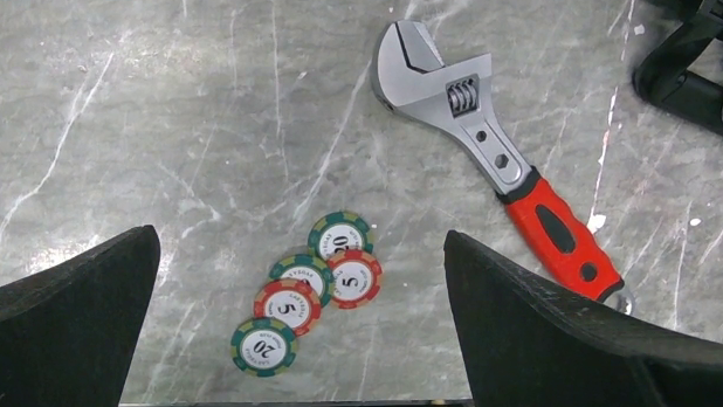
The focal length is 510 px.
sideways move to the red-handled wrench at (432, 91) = 0.068 metres right.
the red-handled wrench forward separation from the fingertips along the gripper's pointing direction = 0.137 metres.
